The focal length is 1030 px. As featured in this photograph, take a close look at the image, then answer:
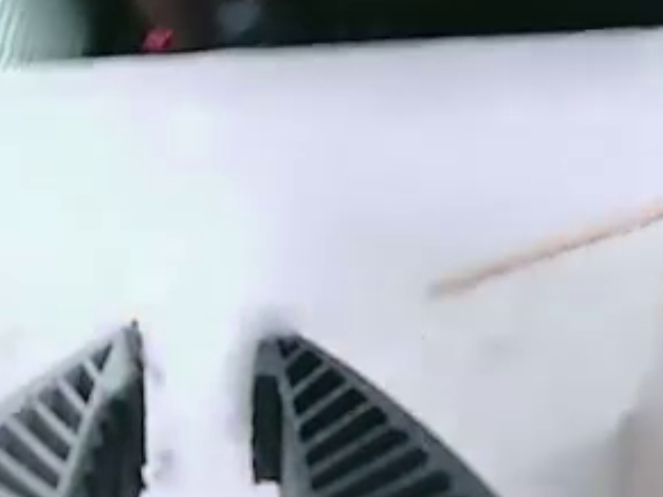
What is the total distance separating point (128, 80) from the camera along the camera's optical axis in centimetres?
49.0

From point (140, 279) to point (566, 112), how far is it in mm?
195

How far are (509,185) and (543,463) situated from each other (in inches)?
4.56

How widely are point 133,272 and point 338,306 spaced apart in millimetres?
89

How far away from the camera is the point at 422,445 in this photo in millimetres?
108

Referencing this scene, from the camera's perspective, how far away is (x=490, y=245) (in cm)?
42.5

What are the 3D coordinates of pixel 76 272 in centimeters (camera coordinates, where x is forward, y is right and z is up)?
(43.8, -11.0, -1.1)

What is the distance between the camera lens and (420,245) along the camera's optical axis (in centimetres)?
42.8

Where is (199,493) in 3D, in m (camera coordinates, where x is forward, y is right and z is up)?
(0.386, -0.049, -0.090)

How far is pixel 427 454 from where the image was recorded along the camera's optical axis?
0.11 meters

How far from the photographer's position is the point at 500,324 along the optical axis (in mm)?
408

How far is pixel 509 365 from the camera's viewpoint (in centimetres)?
39.9

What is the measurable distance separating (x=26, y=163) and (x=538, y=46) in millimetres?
242

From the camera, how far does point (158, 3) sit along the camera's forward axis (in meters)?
1.26

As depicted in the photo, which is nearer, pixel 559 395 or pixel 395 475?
pixel 395 475

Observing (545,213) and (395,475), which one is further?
(545,213)

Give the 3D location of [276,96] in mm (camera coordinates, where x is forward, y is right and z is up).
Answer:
(474, -25, 70)

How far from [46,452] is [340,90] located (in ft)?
1.25

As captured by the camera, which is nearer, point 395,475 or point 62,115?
point 395,475

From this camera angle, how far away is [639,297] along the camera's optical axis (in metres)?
0.41

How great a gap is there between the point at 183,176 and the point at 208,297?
63mm
